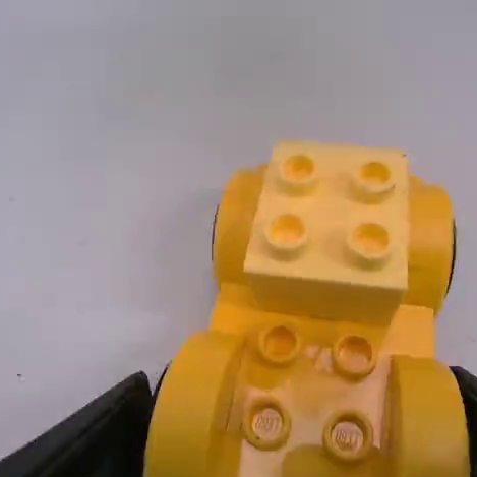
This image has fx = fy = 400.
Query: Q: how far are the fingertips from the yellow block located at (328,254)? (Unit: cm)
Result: approx. 3.7 cm
